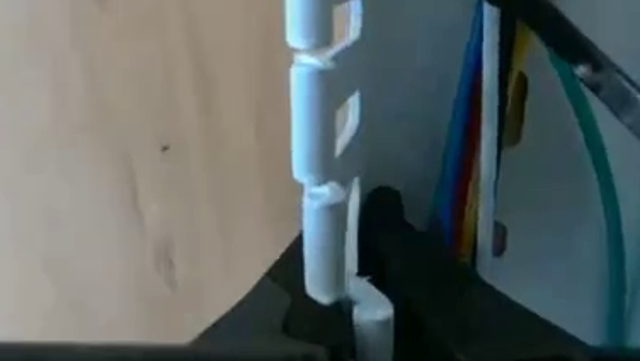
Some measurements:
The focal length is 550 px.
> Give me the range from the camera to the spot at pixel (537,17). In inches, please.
I'd estimate 3.1 inches.
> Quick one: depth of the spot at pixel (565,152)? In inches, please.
I'd say 3.8 inches.
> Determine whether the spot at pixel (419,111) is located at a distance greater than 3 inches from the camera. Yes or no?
Yes
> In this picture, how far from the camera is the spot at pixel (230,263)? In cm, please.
Roughly 12.1 centimeters from the viewpoint.
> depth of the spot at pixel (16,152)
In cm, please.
12.5 centimeters, roughly.
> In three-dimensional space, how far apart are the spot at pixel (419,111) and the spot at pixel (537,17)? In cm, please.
The distance is about 2.4 centimeters.
